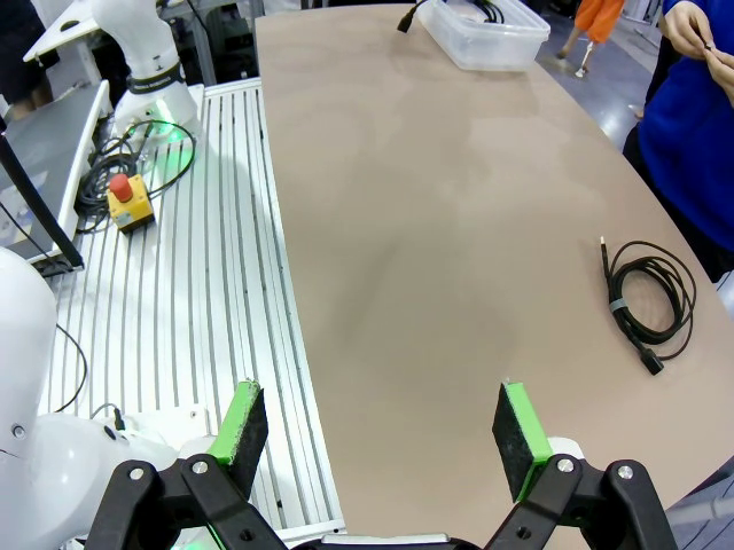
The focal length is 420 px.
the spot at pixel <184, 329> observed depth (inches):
23.0
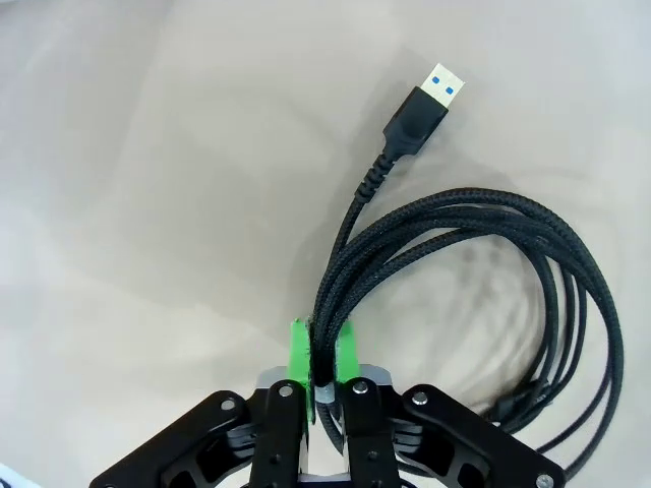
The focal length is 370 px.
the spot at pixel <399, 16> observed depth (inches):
4.7
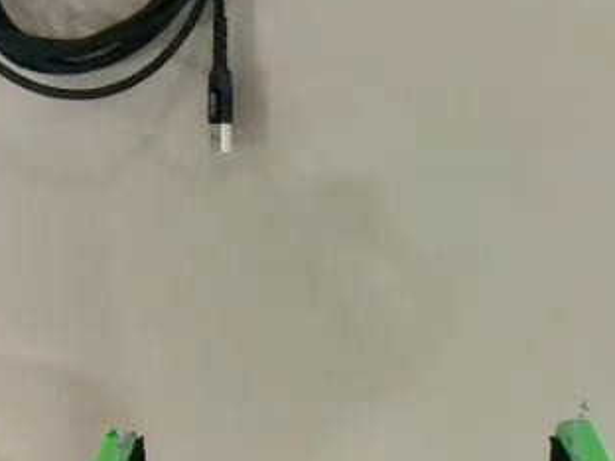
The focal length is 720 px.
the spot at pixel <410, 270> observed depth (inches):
12.4
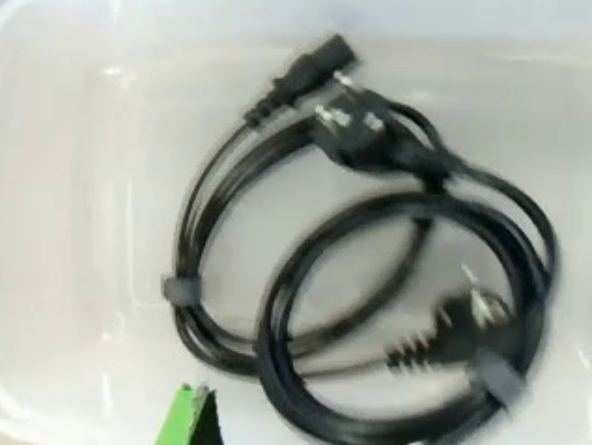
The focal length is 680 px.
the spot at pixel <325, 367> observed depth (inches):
13.8
